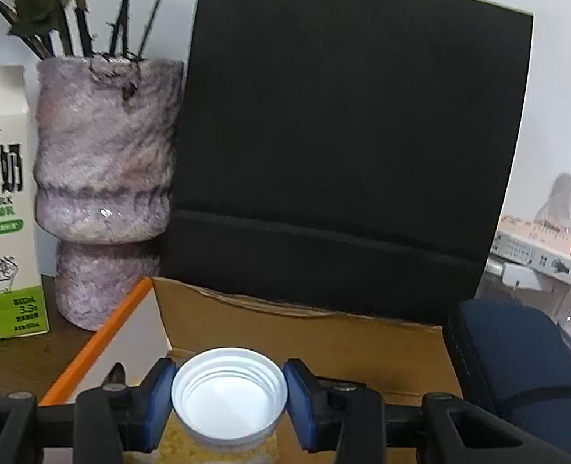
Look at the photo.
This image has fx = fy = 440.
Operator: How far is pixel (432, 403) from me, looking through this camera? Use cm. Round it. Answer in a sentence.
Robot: Looking through the camera, pixel (432, 403) is about 9cm away.
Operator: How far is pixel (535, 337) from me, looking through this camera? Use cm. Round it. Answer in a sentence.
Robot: Looking through the camera, pixel (535, 337) is about 17cm away.
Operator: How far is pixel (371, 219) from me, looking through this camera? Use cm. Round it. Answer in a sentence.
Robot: Looking through the camera, pixel (371, 219) is about 32cm away.
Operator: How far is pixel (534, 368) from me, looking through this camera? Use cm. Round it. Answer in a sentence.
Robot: Looking through the camera, pixel (534, 368) is about 16cm away.
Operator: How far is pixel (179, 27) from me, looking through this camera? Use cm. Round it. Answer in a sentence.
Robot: Looking through the camera, pixel (179, 27) is about 38cm away.
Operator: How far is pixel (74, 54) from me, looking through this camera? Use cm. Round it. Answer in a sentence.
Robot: Looking through the camera, pixel (74, 54) is about 29cm away.
